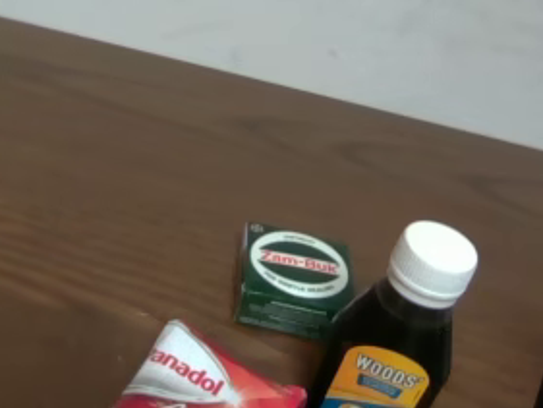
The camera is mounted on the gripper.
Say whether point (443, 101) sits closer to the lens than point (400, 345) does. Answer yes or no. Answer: no
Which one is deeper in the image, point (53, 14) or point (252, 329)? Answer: point (53, 14)
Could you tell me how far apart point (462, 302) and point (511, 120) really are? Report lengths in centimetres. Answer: roughly 27.8 cm
